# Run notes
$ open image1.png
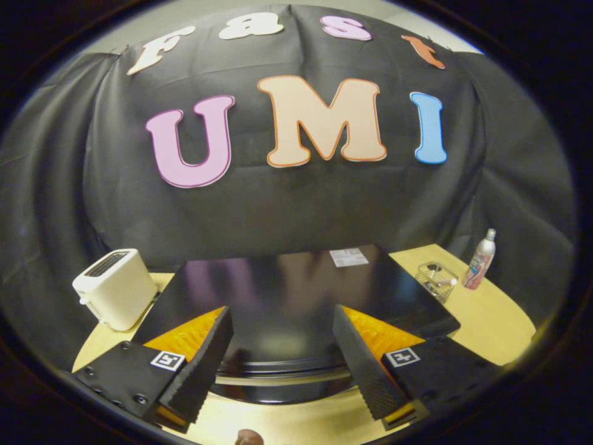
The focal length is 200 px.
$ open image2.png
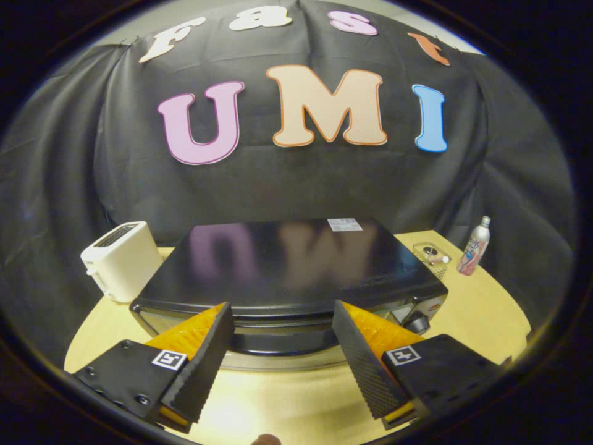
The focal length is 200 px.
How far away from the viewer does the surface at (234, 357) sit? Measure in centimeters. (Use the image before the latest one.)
12.4

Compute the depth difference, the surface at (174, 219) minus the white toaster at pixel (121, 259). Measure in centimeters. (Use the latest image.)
32.3

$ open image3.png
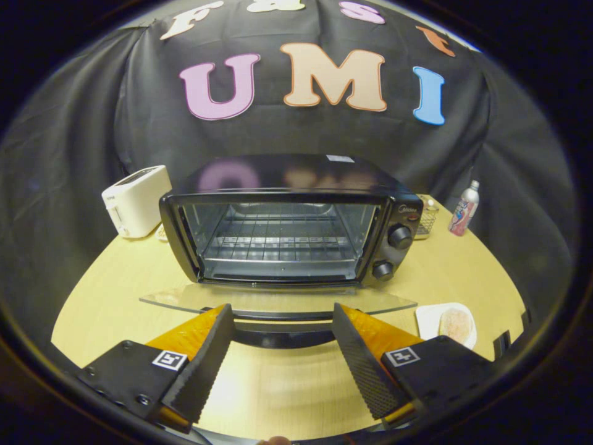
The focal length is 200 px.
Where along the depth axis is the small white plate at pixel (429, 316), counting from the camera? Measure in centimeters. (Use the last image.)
25.7

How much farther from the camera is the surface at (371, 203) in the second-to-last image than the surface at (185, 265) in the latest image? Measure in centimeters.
38.6

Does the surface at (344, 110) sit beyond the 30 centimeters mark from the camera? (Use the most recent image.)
yes

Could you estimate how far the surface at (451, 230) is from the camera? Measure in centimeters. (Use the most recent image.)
49.9

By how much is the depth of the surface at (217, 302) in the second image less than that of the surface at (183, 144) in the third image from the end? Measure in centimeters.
33.6

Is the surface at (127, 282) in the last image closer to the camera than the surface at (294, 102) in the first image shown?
yes

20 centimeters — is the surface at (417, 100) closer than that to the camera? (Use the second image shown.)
no

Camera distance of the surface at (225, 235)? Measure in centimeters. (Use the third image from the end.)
60.6

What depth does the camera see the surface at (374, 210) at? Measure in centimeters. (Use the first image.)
61.6

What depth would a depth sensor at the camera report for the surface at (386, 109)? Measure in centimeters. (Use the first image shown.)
49.0

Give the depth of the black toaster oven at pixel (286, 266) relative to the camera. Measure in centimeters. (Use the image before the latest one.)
20.8

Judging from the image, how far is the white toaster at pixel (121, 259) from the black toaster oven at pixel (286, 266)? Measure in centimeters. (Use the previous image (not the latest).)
39.5

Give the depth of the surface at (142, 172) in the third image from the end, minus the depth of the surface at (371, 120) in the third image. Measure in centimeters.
-8.7

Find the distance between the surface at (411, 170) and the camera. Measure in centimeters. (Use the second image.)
60.5

